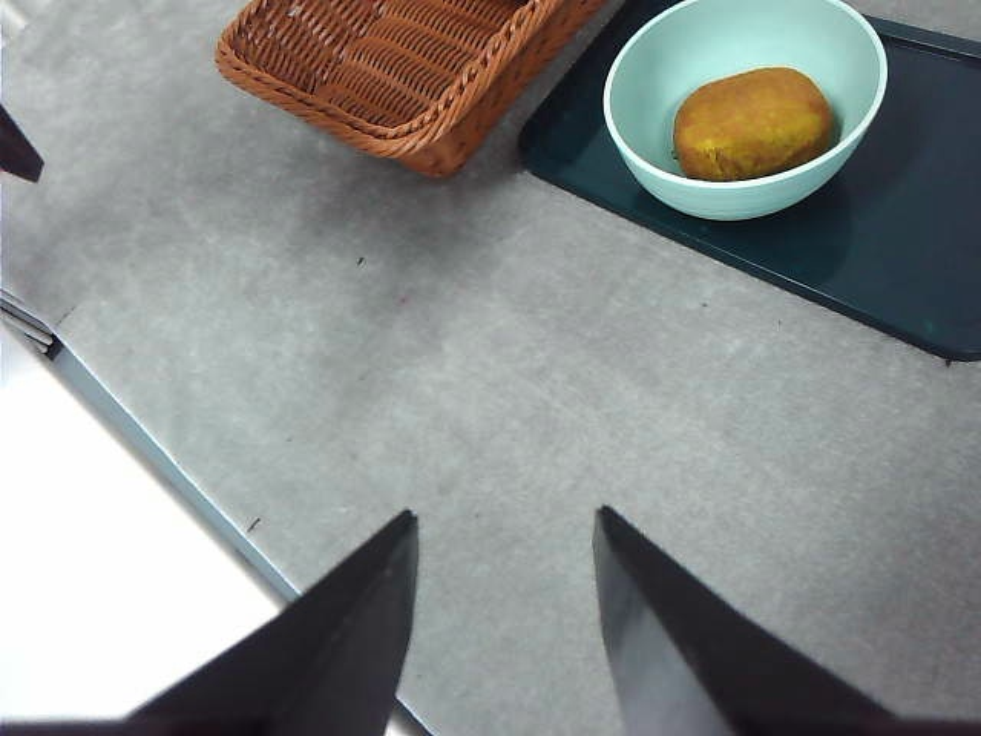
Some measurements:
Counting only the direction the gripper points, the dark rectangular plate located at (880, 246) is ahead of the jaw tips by 0.21 meters.
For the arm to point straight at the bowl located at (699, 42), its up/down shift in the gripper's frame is 0.10 meters up.
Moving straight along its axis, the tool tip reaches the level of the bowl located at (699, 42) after 0.29 meters.
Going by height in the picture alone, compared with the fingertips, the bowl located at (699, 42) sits higher.
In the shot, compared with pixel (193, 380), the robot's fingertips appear lower.
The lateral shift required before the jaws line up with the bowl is 0.10 meters to the right.
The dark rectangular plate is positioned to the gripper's right.
